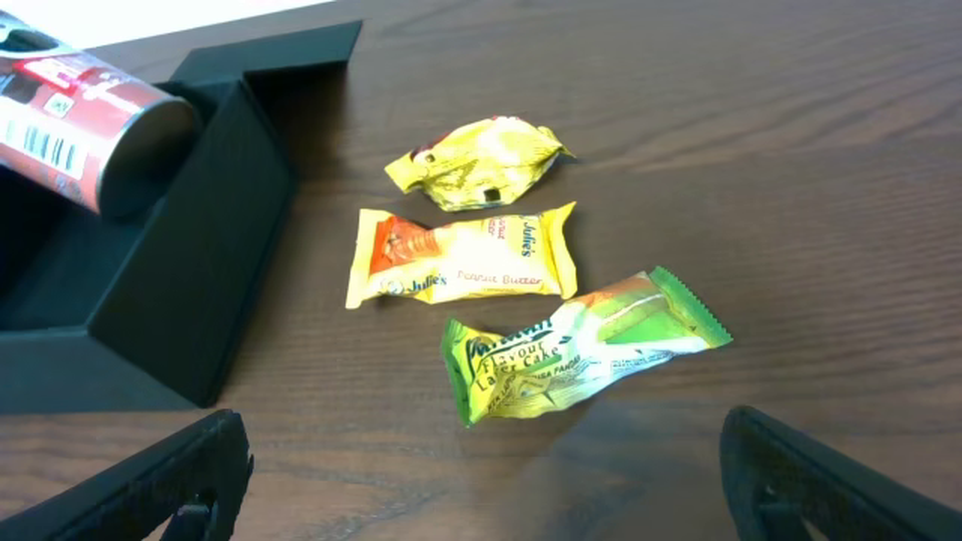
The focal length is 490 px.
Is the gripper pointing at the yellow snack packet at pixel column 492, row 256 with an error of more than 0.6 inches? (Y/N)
Y
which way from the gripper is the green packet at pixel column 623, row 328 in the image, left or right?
right
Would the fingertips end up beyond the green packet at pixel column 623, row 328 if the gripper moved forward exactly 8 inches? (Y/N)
Y
